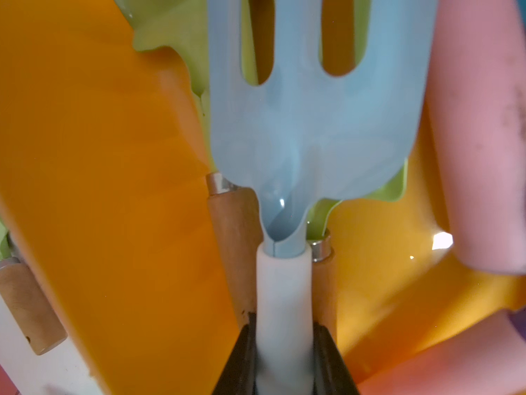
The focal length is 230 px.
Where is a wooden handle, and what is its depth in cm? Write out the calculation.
Location: (25, 299)
Edge pixels: (5, 265), (53, 347)
Apparent span = sqrt((53 - 5)**2 + (347 - 265)**2) = 95 px
Actual span ~ 8.1 cm
Distance = focal length * actual span / apparent span = 230 * 8.1 / 95 = 19.6 cm
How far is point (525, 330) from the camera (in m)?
0.070
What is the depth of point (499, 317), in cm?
7.7
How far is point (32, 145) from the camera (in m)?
0.073
